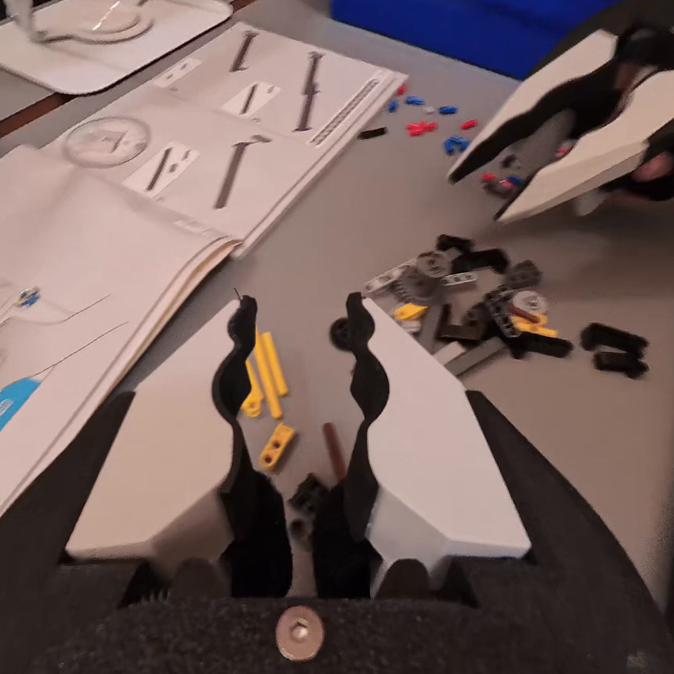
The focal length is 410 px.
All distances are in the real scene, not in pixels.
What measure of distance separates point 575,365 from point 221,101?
33.9 cm

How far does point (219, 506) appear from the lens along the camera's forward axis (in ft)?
0.220

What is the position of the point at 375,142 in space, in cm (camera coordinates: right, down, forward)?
(2.9, -15.8, 34.4)

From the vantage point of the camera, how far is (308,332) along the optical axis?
0.236m

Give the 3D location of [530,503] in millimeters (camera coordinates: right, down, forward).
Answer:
(33, 29, 72)

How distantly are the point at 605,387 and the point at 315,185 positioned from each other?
229mm

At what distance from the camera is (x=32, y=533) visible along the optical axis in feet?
0.196

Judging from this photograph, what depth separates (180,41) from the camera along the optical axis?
0.407 m

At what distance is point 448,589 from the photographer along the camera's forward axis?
6.5cm

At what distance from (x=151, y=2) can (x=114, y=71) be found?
0.498 feet

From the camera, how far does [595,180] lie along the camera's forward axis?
21.1 cm

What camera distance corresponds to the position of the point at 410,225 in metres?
0.294

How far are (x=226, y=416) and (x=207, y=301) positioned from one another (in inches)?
6.64

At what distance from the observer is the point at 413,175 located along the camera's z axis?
324mm

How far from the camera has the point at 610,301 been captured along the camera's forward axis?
0.886ft

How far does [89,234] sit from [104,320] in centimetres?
7.0

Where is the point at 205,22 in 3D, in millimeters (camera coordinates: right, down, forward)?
(-141, -329, 431)

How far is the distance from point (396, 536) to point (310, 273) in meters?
0.208
